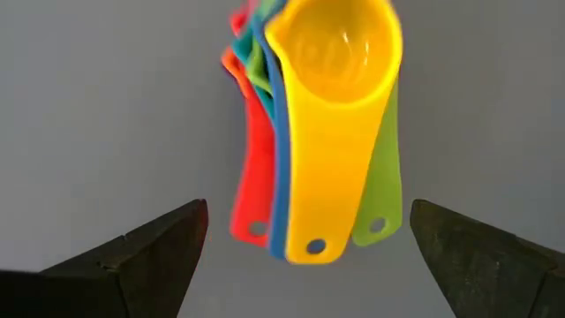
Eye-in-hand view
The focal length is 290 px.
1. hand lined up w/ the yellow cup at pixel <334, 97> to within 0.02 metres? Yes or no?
No
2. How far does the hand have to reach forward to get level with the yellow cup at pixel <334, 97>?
0.020 metres.
